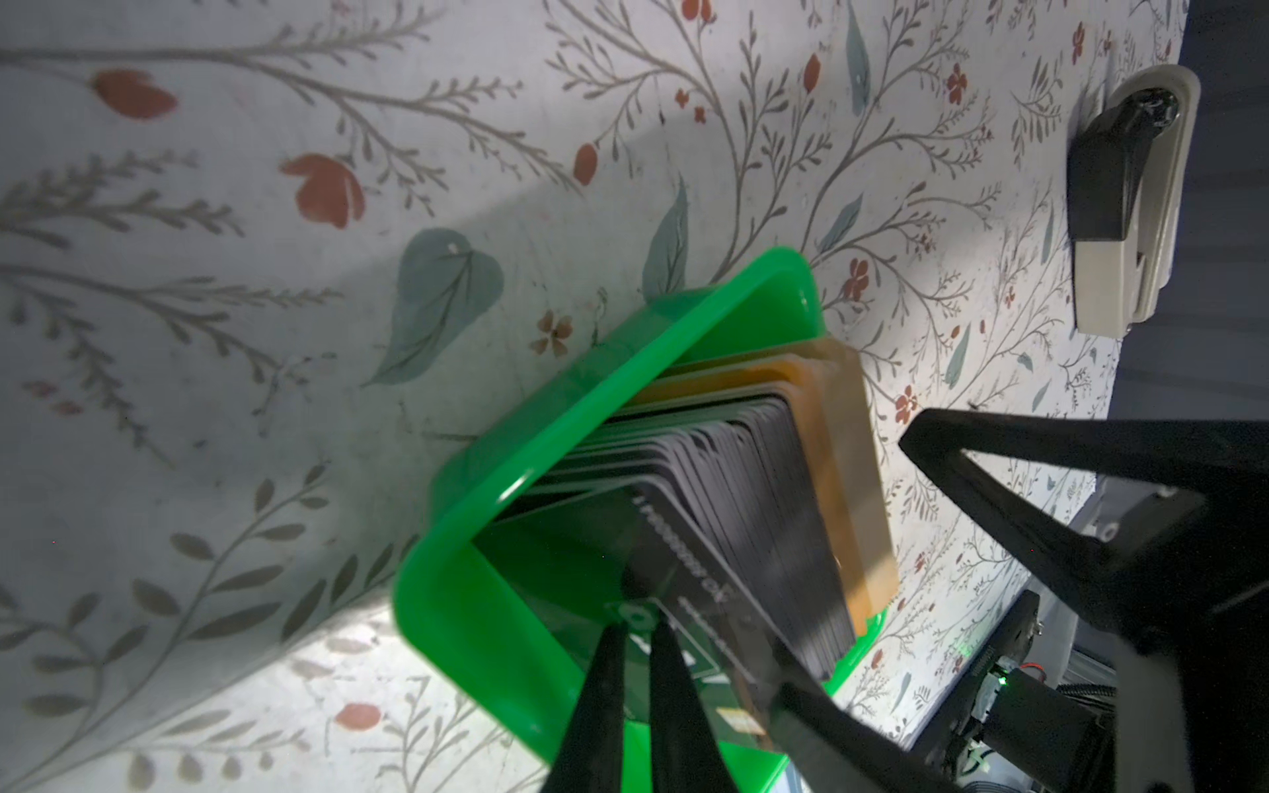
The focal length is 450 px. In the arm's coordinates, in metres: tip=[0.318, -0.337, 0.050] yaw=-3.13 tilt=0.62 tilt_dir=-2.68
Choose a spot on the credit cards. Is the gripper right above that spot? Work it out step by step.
Credit cards: at (755, 481)
Where the gripper would land: (561, 570)
Error right in the picture ≈ 0.020 m
Error up in the picture ≈ 0.036 m
Picture right, in the arm's axes = (cos(yaw), sin(yaw)) = (cos(-3.13), sin(-3.13)) = (-1.000, -0.012)
Picture up, in the arm's axes = (-sin(yaw), cos(yaw)) = (0.012, -1.000)
Move = error right × picture right + error up × picture up = 0.020 × (-1.000, -0.012) + 0.036 × (0.012, -1.000) = (-0.020, -0.036) m
Goal = tip + move = (0.318, -0.337) + (-0.020, -0.036) = (0.298, -0.373) m
Distance to move = √((-0.020)² + (-0.036)²) = 0.041 m
Lined up (within 0.02 m)? 0.041 ≥ 0.02, so no
